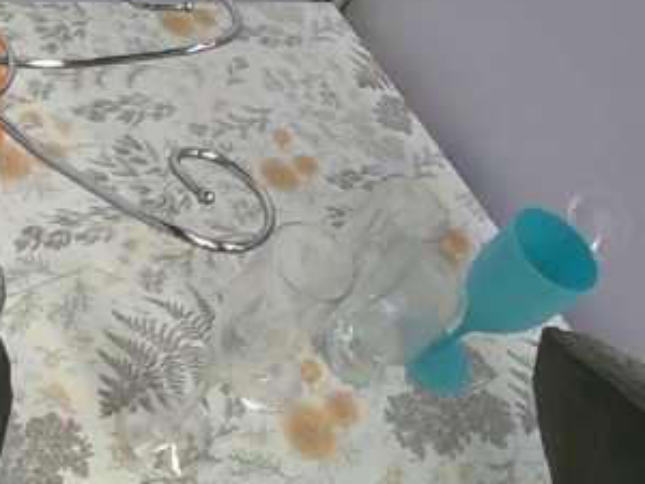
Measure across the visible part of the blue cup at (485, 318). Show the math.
Actual size ~ 18.5 cm
Edge pixels: (422, 382), (575, 228)
Size in the image = sqrt((575 - 422)**2 + (382 - 228)**2) = 217 px
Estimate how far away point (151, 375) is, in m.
0.663
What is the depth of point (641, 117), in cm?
88.7
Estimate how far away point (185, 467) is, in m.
0.631
